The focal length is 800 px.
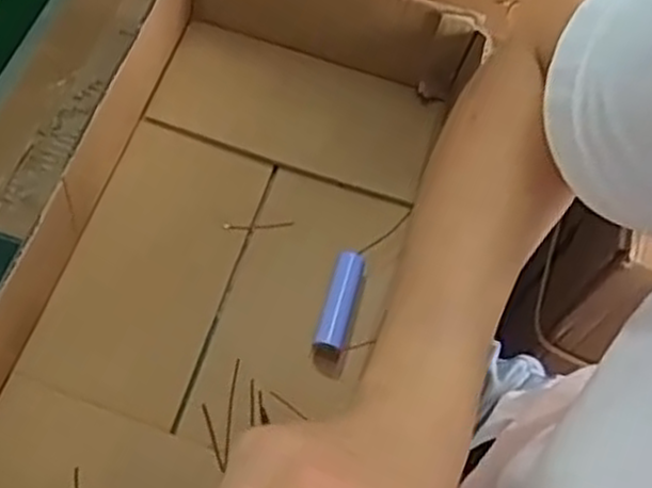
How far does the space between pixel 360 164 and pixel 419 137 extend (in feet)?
0.17

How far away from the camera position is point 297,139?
0.56m

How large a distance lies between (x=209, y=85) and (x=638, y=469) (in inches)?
14.91

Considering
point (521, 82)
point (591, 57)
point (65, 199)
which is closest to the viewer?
point (591, 57)

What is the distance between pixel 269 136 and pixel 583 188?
0.831 ft

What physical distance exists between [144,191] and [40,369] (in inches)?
5.34

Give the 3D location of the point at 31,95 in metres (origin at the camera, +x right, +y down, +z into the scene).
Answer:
(-0.209, -0.106, 0.547)

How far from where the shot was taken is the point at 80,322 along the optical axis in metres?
0.46

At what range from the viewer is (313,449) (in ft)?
0.94

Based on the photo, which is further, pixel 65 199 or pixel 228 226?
pixel 228 226

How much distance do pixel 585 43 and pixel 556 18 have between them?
707 millimetres

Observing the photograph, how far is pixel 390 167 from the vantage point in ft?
1.86

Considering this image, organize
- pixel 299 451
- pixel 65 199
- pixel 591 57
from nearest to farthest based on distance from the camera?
pixel 299 451
pixel 591 57
pixel 65 199

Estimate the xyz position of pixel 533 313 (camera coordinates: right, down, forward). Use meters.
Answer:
(0.250, 0.086, 1.029)

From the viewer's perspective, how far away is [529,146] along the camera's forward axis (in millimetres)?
398

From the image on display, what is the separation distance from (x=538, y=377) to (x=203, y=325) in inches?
11.88

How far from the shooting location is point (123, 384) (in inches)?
17.99

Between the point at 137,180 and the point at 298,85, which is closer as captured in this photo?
the point at 137,180

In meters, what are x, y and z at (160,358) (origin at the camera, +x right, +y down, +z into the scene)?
(-0.100, 0.069, 0.475)

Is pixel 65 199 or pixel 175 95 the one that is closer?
pixel 65 199

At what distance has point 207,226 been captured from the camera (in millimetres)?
521

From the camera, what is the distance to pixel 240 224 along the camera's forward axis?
1.735ft

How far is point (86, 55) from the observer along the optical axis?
572 mm
